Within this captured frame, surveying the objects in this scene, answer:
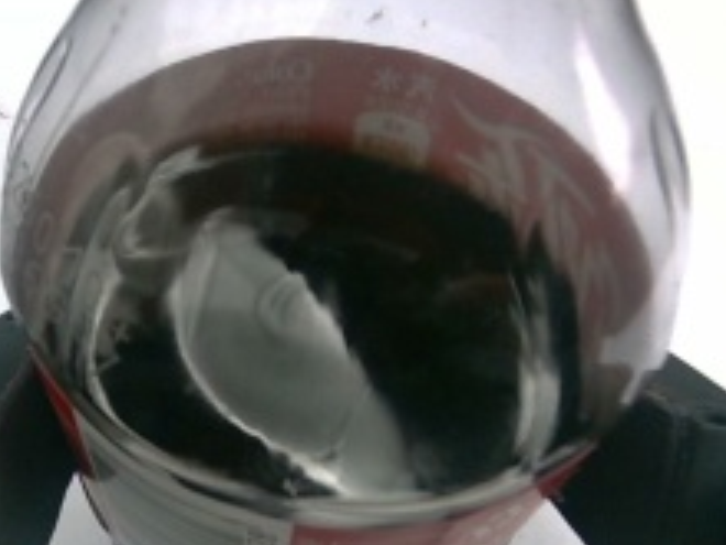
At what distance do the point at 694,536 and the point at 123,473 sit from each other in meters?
0.061

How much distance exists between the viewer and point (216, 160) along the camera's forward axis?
0.228 ft

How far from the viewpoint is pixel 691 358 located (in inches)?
9.54

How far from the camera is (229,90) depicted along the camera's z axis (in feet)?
0.226

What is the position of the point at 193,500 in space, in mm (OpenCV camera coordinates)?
(-15, 20, 61)

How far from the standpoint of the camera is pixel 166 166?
0.226 ft

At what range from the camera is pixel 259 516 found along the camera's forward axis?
0.060 meters

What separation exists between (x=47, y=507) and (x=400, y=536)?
47 mm

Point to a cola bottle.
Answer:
[344, 315]

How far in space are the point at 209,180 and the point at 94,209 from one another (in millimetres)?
12

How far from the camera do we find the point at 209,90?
0.225ft

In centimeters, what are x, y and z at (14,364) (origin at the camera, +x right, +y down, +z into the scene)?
(-4.0, 1.1, 7.7)

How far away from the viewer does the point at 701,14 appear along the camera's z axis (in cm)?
37.1

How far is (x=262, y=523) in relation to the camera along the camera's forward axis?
0.201 feet
